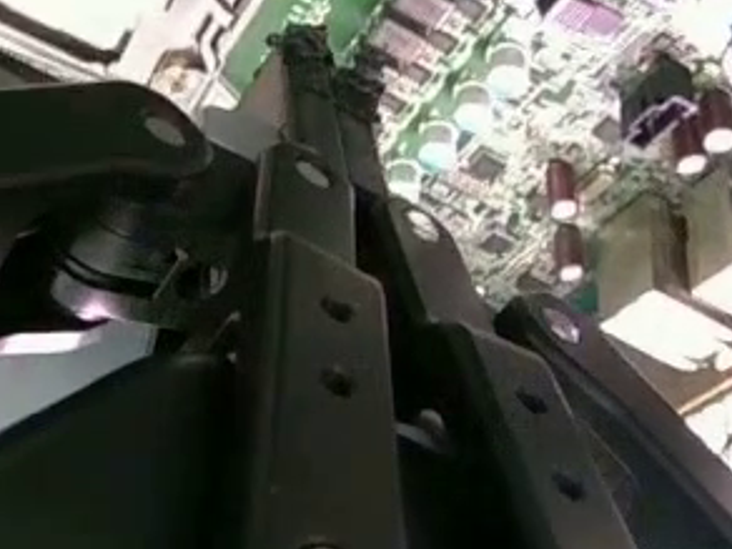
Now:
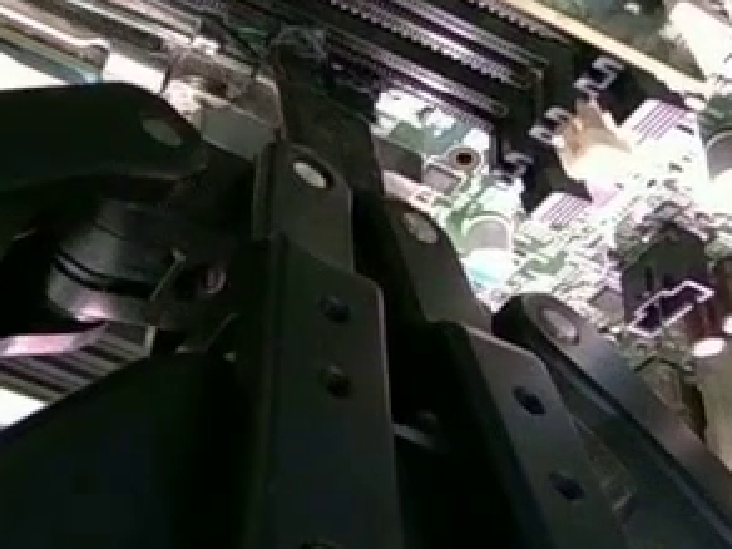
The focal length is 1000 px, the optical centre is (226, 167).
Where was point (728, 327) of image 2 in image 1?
[708, 143]
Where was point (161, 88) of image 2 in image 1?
out of view
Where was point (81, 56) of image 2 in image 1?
out of view
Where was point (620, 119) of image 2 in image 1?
out of view
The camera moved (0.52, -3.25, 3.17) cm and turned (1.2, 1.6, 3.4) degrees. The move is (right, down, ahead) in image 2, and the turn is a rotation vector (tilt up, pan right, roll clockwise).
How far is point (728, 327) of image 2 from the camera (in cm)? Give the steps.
Same point in image 1: (708, 143)
Lens distortion: small
Corrected for the turn = (708, 143) rotated by (-1.2, -1.6, -3.4) degrees = (672, 137)
Parallax in y = 137 - 327 = -190 px
Pixels from centre = 137 - 167 = -30 px
Depth = (focal length * move down - pixels from centre * move ahead) / parallax = (1000 * (-3.25) - (-30) * 3.17) / (-190) = (-3250 - (-95.1)) / (-190) = -3154.9 / (-190) = 16.6 cm
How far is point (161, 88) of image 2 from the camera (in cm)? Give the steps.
Same point in image 1: out of view, so can't triangulate
Depth by eye ≈ 15.7 cm
